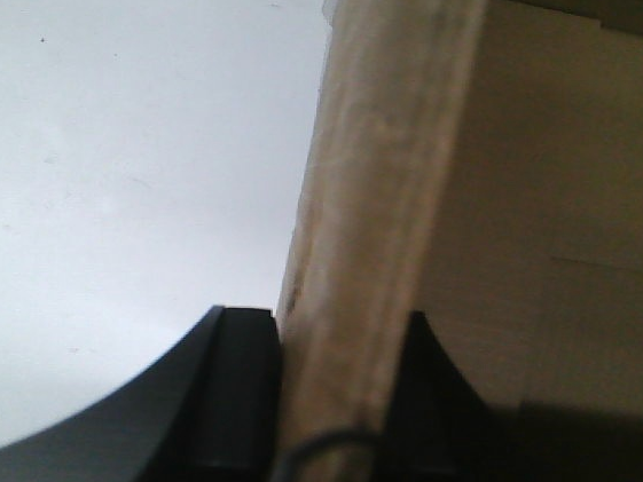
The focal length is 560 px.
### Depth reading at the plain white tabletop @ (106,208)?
The camera is 17.7 in from the plain white tabletop @ (106,208).

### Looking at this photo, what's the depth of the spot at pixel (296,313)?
The camera is 3.8 in from the spot at pixel (296,313).

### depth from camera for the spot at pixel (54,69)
About 19.2 in from the camera.

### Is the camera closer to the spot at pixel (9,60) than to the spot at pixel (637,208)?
No.

